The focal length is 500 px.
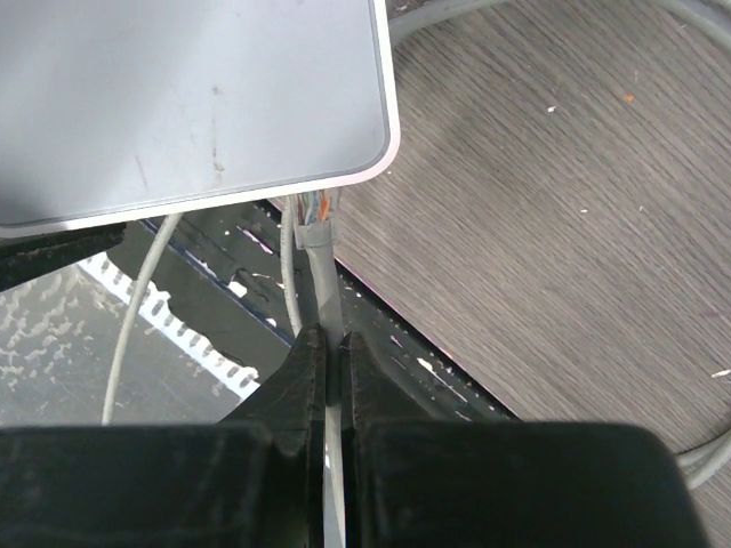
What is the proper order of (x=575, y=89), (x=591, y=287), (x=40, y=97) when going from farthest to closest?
(x=591, y=287) → (x=575, y=89) → (x=40, y=97)

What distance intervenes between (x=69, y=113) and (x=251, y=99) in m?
0.04

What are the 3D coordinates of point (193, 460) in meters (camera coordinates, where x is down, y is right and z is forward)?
(0.012, -0.011, 0.032)

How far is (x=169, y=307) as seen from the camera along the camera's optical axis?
317 millimetres

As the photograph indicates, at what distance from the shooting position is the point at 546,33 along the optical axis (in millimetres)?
204

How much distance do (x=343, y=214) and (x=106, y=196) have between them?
160mm

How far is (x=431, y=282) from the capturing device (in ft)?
0.88

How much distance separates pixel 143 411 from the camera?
1.217 feet

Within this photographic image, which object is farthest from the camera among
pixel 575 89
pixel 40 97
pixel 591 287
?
pixel 591 287

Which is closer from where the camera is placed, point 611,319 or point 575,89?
point 575,89

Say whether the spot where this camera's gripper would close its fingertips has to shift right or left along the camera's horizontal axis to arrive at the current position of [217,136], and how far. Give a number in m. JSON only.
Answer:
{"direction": "left", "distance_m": 0.024}

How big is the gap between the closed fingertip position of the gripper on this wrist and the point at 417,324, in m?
0.14

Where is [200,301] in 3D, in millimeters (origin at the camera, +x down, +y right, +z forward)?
(18, -105, 309)

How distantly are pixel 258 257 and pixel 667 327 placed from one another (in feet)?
0.71

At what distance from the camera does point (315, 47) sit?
103mm

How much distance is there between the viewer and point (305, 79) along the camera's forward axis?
0.10 m

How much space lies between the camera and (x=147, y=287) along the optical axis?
31.4cm

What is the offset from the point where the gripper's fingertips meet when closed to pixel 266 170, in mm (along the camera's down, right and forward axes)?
(-43, -13, -39)

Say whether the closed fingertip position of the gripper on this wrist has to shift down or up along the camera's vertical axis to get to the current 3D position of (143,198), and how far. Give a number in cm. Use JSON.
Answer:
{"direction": "up", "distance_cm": 3.7}

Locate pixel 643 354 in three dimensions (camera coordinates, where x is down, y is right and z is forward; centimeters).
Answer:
(4.1, 14.2, 25.6)

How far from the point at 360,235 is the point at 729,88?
6.63 inches

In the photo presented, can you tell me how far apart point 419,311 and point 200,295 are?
13.7 centimetres

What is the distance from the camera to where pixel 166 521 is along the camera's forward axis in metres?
0.03

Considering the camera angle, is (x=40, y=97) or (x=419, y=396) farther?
(x=419, y=396)

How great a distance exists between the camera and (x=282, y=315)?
30.0 cm

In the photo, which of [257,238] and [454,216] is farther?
[257,238]

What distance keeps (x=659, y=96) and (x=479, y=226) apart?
0.09 meters
